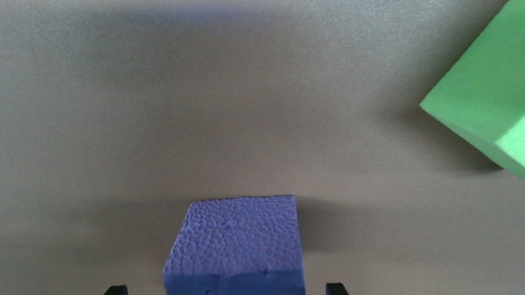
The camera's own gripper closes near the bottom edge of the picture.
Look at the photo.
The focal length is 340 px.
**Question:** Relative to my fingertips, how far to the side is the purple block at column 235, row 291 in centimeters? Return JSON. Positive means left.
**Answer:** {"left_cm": -0.5}

